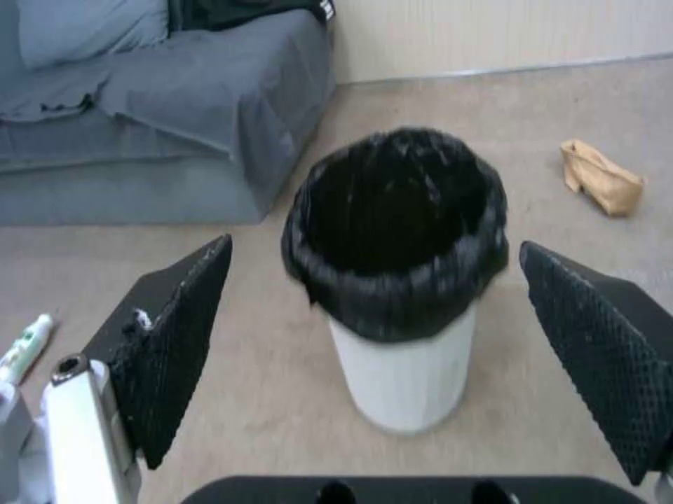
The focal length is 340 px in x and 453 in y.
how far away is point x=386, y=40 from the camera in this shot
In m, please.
1.331 m

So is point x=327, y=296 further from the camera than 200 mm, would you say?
Yes

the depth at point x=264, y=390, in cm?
60.7 cm

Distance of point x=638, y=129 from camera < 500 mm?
No

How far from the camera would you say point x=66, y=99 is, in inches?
34.4 in

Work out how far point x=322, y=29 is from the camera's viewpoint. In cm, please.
116.7 cm

